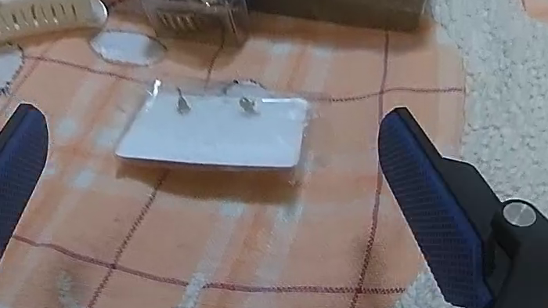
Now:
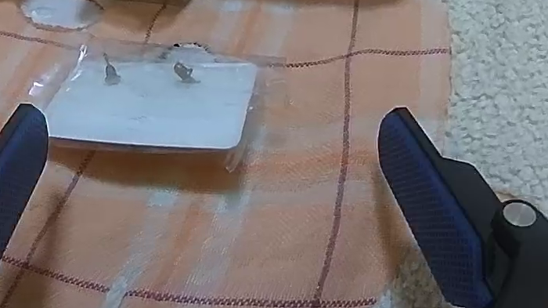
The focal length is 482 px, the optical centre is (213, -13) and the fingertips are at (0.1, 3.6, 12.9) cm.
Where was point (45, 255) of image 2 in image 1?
[130, 257]
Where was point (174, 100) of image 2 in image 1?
[238, 128]
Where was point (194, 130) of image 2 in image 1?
[254, 153]
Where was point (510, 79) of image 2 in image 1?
[514, 113]
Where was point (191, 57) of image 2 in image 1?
[250, 92]
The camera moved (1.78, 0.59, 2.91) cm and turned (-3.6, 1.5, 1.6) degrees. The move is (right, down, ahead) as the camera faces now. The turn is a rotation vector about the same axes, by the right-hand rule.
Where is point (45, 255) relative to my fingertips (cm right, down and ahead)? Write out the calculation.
In image 1: (130, 257)
Lens distortion: too large to triangulate
Depth by eye ≈ 10.9 cm
Right of the camera ≈ -4.5 cm
Down from the camera ≈ 7.2 cm
Offset = (right, down, depth) - fingertips = (-4.5, 7.2, 10.9) - (0.1, 3.6, 12.9) = (-4.6, 3.6, -2.0) cm
Between the fingers? no
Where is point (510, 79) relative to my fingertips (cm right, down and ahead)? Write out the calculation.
In image 1: (514, 113)
Lens distortion: too large to triangulate
Depth by eye ≈ 13.7 cm
Right of the camera ≈ 9.9 cm
Down from the camera ≈ 3.1 cm
Offset = (right, down, depth) - fingertips = (9.9, 3.1, 13.7) - (0.1, 3.6, 12.9) = (9.8, -0.5, 0.8) cm
Between the fingers? no
